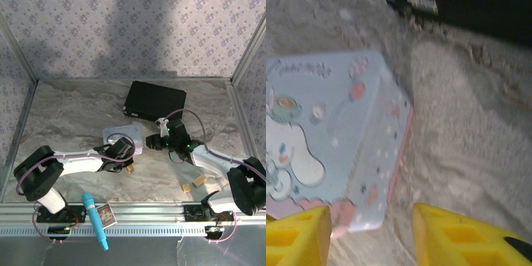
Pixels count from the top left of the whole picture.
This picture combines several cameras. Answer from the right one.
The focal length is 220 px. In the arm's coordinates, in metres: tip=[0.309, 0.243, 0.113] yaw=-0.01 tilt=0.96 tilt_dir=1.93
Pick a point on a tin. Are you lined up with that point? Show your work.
Tin: at (318, 127)
Spot straight below the gripper: (426, 221)
Gap right in the picture ~ -0.049 m
Gap up in the picture ~ 0.061 m
Picture right, in the arm's axes = (cos(yaw), sin(yaw)) = (cos(-0.01), sin(-0.01)) = (1.000, -0.010)
Picture up, in the arm's axes = (-sin(yaw), cos(yaw)) = (0.010, 1.000)
Move = gap right * picture right + gap up * picture up = -0.049 * (1.000, -0.010) + 0.061 * (0.010, 1.000) = (-0.048, 0.061) m
Goal = tip + move = (0.309, 0.243) + (-0.048, 0.061) = (0.261, 0.304) m
Distance to move = sqrt((-0.048)**2 + 0.061**2) = 0.078 m
Lined up (within 0.02 m)? 0.078 >= 0.02, so no
